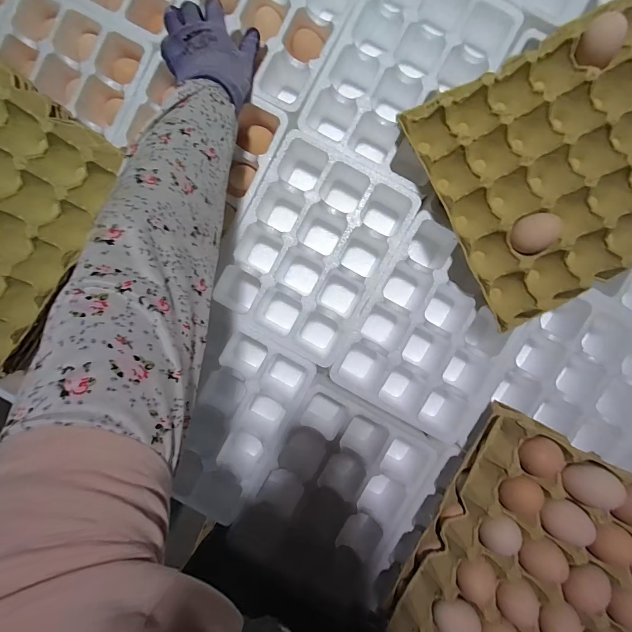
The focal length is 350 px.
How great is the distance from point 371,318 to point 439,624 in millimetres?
355

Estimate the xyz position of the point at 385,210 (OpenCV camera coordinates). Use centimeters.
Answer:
(9.6, -14.7, 48.1)

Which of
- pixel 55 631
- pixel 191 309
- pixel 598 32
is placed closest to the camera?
pixel 55 631

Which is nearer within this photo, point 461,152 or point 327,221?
point 461,152

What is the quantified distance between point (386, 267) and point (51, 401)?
0.350m

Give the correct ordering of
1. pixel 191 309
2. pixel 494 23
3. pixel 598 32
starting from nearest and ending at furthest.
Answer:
pixel 191 309 → pixel 598 32 → pixel 494 23

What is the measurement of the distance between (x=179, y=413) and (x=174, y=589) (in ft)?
0.292

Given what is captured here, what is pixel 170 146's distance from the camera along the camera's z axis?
0.288 meters

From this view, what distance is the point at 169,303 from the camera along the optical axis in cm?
24.6

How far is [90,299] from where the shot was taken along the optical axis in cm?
21.6

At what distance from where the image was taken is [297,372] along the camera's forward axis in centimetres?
50.7

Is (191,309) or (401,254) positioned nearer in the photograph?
(191,309)

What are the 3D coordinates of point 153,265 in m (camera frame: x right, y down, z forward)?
(-0.114, -0.035, 0.242)

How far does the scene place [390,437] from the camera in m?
0.440

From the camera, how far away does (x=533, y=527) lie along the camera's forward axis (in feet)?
1.188

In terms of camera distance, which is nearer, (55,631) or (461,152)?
(55,631)

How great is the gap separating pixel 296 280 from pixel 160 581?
377 millimetres

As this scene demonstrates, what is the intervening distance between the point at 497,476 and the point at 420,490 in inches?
4.08

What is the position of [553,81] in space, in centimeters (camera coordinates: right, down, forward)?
(27.3, -26.9, 39.7)

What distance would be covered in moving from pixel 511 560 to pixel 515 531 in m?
0.033

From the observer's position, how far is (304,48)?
444 mm

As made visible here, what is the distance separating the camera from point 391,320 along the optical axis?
49.4cm

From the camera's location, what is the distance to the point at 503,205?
0.415 metres
